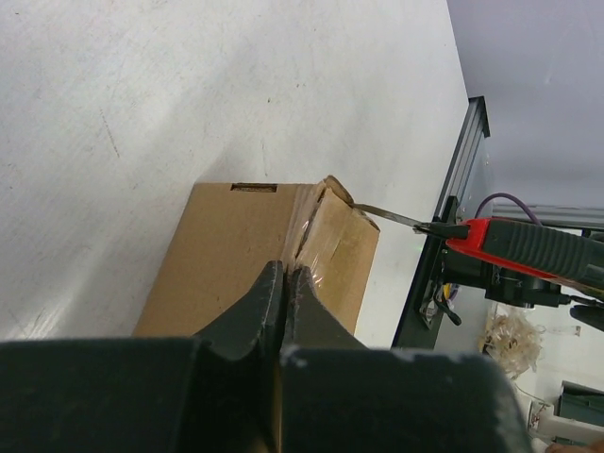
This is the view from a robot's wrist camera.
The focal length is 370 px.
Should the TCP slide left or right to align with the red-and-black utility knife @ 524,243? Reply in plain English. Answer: Confirmed: right.
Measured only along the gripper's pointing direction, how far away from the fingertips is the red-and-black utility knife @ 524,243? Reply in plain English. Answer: About 0.7 centimeters, forward only.
